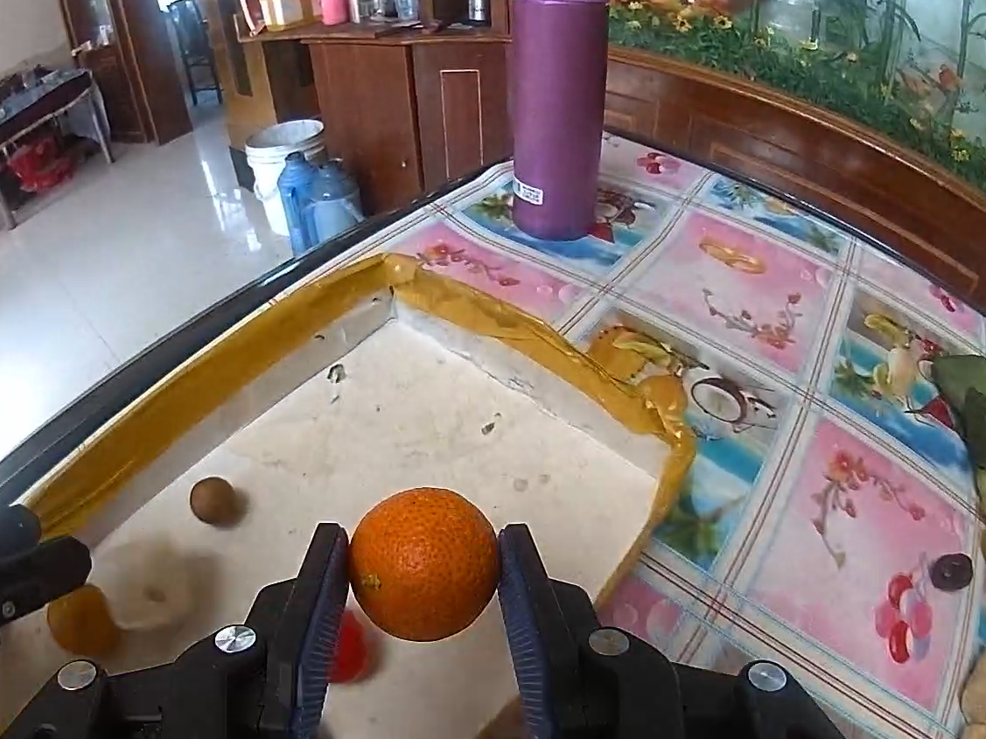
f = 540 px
Q1. What distance is the orange from the camera at (millimetres)? Tell me briefly.
A1. Roughly 101 mm from the viewpoint.

Q2. Not the length, the width: how wide is the orange (millimetres)? Tell me briefly.
A2. The orange: about 30 mm.

Q3. Which is nearer in depth, the brown ball or the tall purple flask? Tell me briefly.
A3. The brown ball, I think.

Q4. Quick check: how far is the orange located at (423,564) from the brown ball located at (211,498) (millimetres)? Tell me briefly.
A4. About 145 mm.

